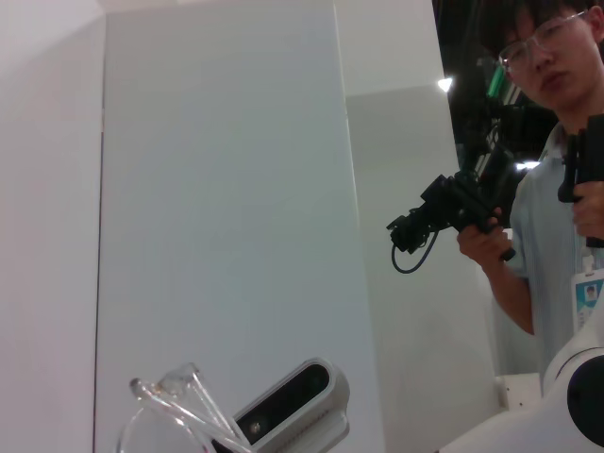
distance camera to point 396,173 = 1.71 metres
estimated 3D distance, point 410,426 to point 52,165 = 1.13 metres
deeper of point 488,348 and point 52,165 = point 488,348
